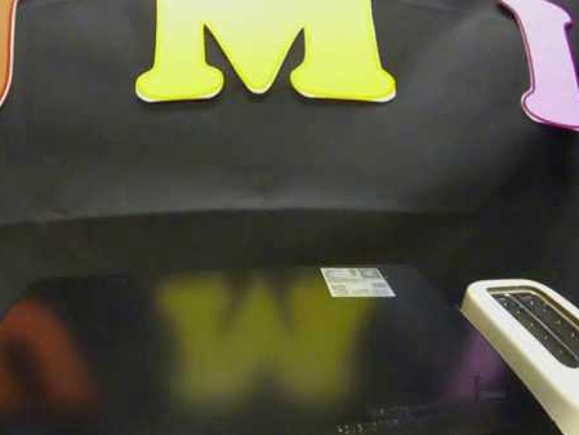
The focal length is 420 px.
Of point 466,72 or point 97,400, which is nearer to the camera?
point 97,400

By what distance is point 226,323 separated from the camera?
215 mm

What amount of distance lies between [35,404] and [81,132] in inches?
15.89

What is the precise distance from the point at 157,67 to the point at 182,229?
0.755 ft

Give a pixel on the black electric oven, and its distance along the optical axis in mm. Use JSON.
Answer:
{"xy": [232, 377], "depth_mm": 171}

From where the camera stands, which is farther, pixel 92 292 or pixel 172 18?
pixel 172 18

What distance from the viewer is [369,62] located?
1.597 ft

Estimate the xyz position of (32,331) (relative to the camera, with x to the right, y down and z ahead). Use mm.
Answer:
(-147, 68, 194)

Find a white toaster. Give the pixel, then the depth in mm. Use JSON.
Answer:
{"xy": [556, 377], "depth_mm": 226}

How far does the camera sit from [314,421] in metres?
0.146

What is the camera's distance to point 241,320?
0.219 meters

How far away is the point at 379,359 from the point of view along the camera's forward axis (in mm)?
190

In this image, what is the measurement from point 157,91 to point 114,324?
1.151ft

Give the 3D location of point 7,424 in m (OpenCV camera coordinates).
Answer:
(-0.119, 0.094, 0.123)

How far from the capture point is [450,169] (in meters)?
0.532

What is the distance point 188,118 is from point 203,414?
404mm

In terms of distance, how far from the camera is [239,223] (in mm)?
503

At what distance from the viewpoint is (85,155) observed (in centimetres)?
45.7

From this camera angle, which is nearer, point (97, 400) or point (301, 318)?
point (97, 400)
